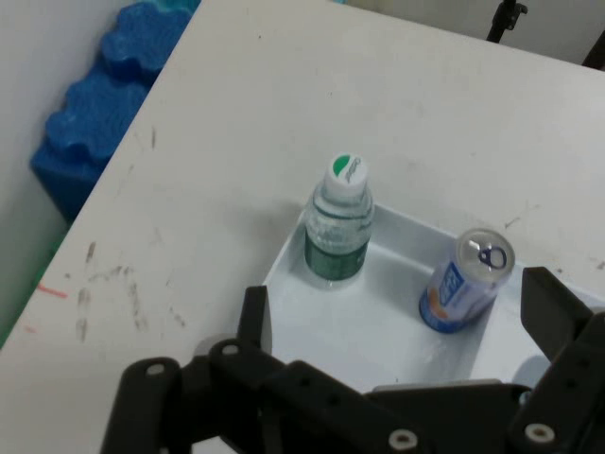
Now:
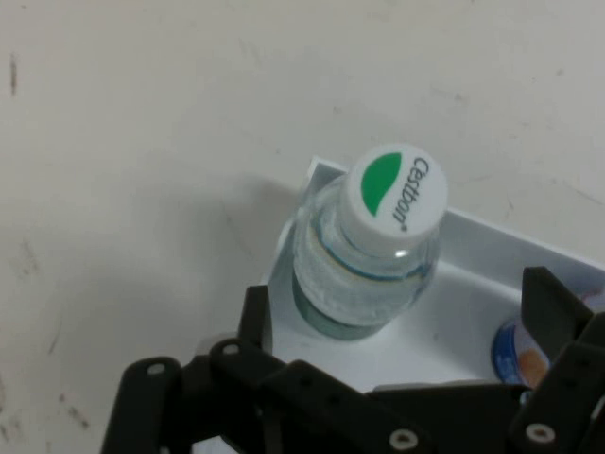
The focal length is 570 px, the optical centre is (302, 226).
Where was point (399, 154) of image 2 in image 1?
[349, 155]
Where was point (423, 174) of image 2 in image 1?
[357, 163]
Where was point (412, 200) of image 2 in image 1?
[352, 172]
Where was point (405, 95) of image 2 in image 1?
[379, 161]
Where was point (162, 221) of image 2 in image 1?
[232, 221]
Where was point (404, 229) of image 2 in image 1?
[349, 182]
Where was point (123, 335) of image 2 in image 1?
[206, 279]
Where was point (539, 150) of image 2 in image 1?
[458, 197]
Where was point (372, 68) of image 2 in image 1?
[361, 146]
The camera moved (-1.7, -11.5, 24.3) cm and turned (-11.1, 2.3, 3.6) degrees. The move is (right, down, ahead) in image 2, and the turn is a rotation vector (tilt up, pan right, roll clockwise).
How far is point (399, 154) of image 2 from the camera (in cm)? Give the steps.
Same point in image 1: (349, 155)
Lens distortion: small
With the camera's turn undone = (349, 155) rotated by (11.1, -2.3, -3.6) degrees = (319, 37)
Shift in y = 37 - 154 = -117 px
Pixels from centre = 37 - 226 = -189 px
Depth = (focal length * move down - pixels from centre * move ahead) / shift = (570 * (-11.5) - (-189) * 24.3) / (-117) = (-6555 - (-4592.7)) / (-117) = -1962.3 / (-117) = 16.8 cm
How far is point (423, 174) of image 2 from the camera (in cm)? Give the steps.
Same point in image 1: (357, 163)
Lens distortion: small
With the camera's turn undone = (357, 163) rotated by (11.1, -2.3, -3.6) degrees = (328, 45)
Shift in y = 45 - 174 = -129 px
Pixels from centre = 45 - 226 = -181 px
Depth = (focal length * move down - pixels from centre * move ahead) / shift = (570 * (-11.5) - (-181) * 24.3) / (-129) = (-6555 - (-4398.3)) / (-129) = -2156.7 / (-129) = 16.7 cm
